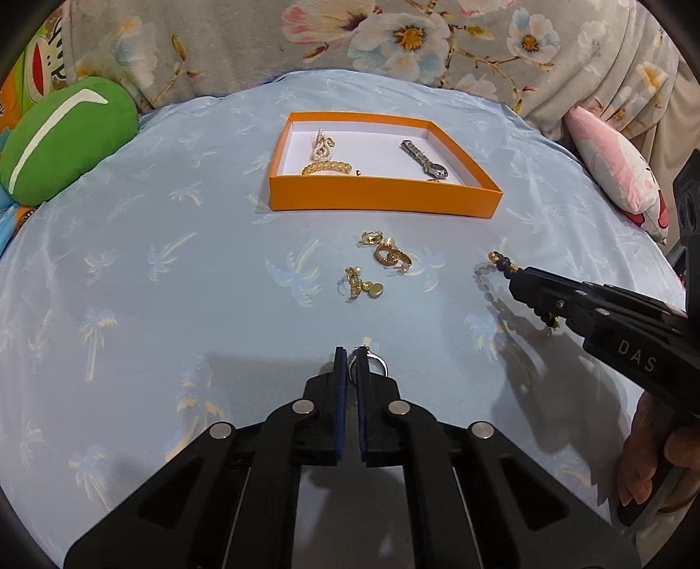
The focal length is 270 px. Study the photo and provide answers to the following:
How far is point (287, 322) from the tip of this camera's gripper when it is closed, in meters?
0.039

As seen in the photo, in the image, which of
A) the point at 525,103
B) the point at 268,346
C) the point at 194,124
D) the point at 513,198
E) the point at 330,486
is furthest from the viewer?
the point at 525,103

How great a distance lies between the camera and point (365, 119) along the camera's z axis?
33.0 cm

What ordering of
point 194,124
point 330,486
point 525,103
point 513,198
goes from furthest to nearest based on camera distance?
point 525,103 → point 194,124 → point 513,198 → point 330,486

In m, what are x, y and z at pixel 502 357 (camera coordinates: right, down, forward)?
(0.092, 0.044, 0.139)

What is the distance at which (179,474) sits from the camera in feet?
0.144

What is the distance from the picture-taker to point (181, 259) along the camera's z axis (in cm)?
16.6

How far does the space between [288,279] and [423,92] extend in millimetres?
518

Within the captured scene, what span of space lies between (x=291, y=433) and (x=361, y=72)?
62.3 centimetres

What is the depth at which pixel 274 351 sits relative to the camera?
132 mm

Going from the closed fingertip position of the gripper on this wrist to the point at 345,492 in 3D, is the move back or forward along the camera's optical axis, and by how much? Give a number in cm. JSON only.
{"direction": "back", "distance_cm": 4.0}

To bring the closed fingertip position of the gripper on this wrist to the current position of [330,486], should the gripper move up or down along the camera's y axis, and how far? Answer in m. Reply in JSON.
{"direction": "down", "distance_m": 0.053}

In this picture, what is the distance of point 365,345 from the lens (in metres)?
0.140

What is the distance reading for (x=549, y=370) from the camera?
5.22 inches

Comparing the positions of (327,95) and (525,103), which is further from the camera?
(525,103)

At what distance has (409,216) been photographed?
0.218m

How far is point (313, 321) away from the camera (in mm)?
147

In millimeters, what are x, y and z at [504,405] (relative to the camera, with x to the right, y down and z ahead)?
(85, 67, 119)

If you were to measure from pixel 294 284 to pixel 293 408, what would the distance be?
0.310 feet

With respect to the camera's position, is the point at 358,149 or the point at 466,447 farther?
the point at 358,149

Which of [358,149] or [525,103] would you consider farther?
[525,103]

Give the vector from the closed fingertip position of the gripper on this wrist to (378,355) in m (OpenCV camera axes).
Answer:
(0.015, 0.002, 0.006)

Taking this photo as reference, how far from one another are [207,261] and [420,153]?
270mm

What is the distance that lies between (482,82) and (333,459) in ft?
2.453

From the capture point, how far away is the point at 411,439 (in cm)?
6.2

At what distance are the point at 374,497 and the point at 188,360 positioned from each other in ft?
0.377

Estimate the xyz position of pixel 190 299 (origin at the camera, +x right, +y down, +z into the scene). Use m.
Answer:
(-0.099, 0.010, 0.146)
